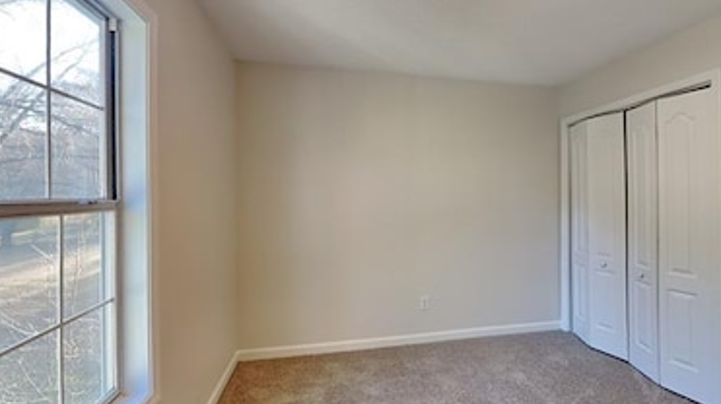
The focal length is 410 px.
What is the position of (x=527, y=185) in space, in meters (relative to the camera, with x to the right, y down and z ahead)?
(1.59, -0.15, 3.65)

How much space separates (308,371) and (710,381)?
258cm

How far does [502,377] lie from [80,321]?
8.13 feet

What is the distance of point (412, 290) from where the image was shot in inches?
138

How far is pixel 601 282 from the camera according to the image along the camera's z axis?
3.19 metres

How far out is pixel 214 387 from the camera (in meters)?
2.58

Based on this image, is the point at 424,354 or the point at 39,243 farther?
the point at 424,354

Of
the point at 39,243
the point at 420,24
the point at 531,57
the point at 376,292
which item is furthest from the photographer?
the point at 376,292

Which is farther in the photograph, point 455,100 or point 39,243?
point 455,100

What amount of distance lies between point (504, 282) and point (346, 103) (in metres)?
2.13

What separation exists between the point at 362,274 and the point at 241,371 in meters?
1.16

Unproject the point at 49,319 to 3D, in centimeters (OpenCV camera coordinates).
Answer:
(-90, 35, 128)

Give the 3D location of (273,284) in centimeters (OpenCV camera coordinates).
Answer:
(-67, 68, 336)

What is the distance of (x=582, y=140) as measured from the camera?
11.0ft

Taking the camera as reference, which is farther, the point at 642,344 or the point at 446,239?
the point at 446,239

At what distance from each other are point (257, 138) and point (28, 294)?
2.27 meters

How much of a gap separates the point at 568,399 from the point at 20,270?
2.75 meters

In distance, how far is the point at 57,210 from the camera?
1282mm

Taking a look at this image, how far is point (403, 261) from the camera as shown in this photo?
3.49 meters

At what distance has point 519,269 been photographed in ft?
12.0

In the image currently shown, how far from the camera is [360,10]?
2315 millimetres

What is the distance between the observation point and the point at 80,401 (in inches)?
55.9

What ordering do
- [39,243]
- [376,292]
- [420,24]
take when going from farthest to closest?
[376,292] → [420,24] → [39,243]
